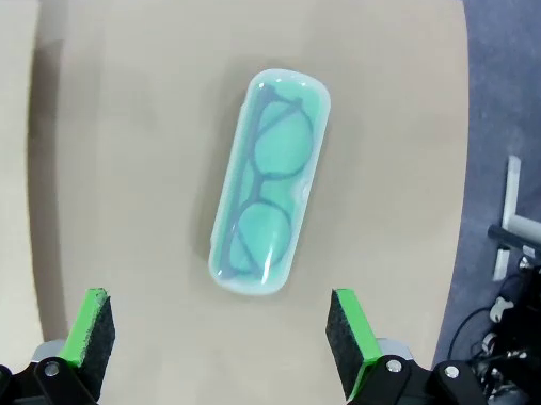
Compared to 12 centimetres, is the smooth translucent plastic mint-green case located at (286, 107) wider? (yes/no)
no
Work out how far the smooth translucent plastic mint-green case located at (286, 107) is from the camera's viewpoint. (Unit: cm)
26.6 centimetres
